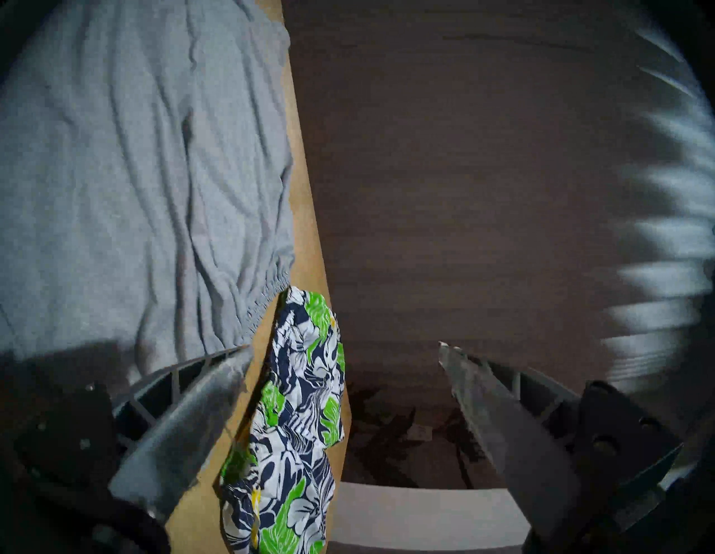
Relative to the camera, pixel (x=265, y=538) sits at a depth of 28.1 cm.
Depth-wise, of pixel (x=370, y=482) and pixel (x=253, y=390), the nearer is pixel (x=253, y=390).
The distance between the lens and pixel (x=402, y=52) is 77.1 cm.
